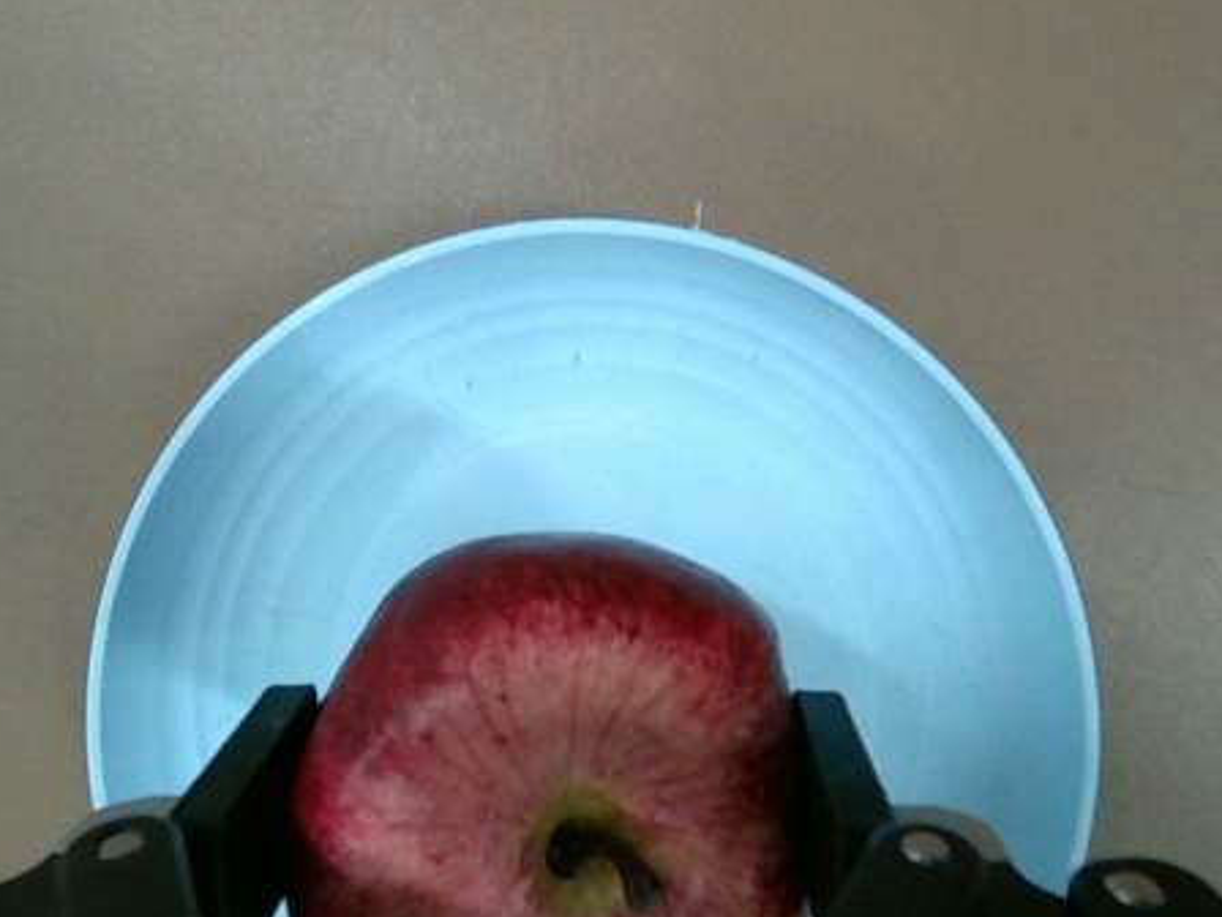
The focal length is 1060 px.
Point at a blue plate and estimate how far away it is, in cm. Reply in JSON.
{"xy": [675, 388], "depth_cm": 22.6}
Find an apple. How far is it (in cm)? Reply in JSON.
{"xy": [541, 803], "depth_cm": 12.2}
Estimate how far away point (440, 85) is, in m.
0.23
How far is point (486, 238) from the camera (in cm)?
21.5
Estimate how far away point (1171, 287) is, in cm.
23.0
